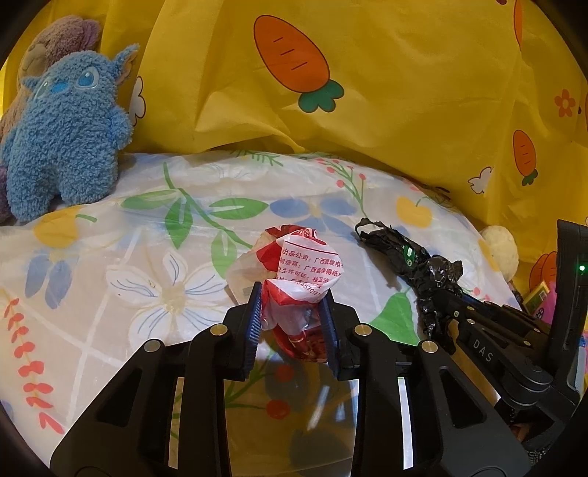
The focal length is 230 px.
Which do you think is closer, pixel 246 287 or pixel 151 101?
pixel 246 287

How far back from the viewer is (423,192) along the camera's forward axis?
33.6cm

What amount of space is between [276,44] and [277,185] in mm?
195

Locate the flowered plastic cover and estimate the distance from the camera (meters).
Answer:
(129, 257), 0.145 meters

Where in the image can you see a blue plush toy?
(70, 136)

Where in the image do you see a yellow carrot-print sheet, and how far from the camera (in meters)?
[368,92], 0.250 meters

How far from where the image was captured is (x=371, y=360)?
6.0cm

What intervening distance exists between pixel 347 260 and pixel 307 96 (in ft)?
0.77

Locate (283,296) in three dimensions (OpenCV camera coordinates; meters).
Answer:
(-0.004, 0.028, 0.099)

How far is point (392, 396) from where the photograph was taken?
0.04 m

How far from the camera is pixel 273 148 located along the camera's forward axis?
303mm

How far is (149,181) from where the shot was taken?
8.17 inches

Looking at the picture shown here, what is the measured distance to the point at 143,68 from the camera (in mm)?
157

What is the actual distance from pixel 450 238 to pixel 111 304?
39.5cm

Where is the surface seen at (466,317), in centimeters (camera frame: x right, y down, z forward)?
(13.2, 6.3, 12.1)

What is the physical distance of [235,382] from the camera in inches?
4.23

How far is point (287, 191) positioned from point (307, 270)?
0.532 feet

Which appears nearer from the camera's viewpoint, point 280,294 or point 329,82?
point 280,294

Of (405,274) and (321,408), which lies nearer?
(321,408)

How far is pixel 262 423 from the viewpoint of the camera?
0.300ft

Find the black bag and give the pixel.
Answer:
(416,265)
